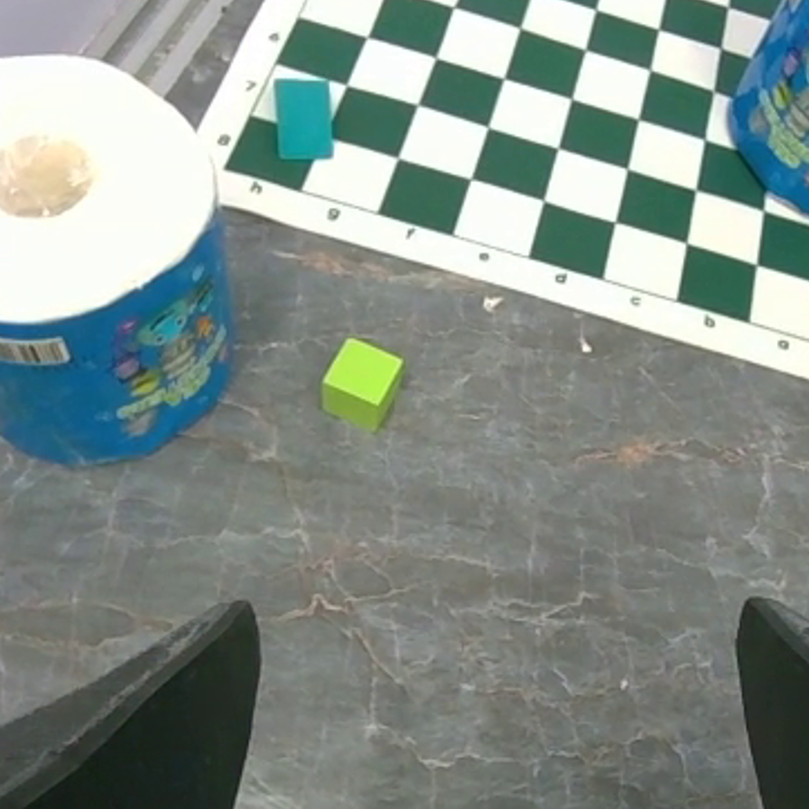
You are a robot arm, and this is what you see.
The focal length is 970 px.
Could you tell me the width of the small green cube at [364, 384] in centimeters? Leave out the unit.
2.9
Estimate how far the small green cube at [364, 384] lies from the teal block at [303, 117] in the physical scene. I need it in centimeters. Leave out the unit.
15.2
Compare the small green cube at [364, 384] with the teal block at [303, 117]: which one is closer to the camera?
small green cube
